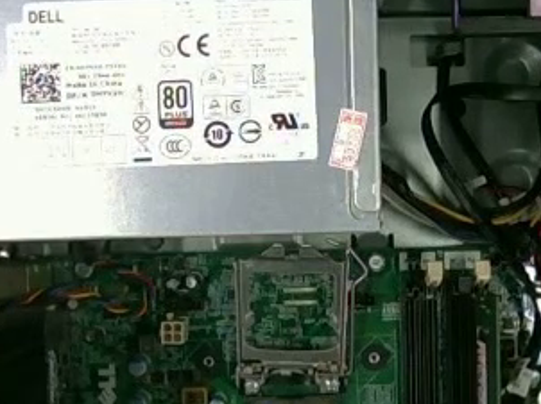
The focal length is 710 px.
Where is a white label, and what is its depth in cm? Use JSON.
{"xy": [167, 81], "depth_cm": 17.9}
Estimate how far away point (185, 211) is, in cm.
17.9
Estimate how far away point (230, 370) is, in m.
0.320
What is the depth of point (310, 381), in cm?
32.0
